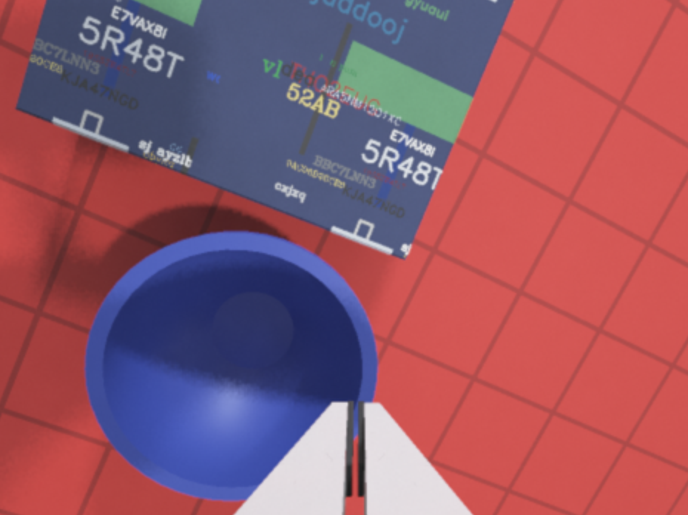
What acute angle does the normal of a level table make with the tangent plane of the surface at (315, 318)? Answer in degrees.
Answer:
About 44°.
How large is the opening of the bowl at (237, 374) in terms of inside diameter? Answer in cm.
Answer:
About 7.7 centimeters.
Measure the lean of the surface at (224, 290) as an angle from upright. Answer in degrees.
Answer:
About 51°.
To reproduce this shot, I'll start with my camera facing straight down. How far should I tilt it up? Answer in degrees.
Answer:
About 11°.
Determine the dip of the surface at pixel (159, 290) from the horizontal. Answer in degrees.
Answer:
About 67°.
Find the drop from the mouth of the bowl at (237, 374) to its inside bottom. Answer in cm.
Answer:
About 3.9 centimeters.
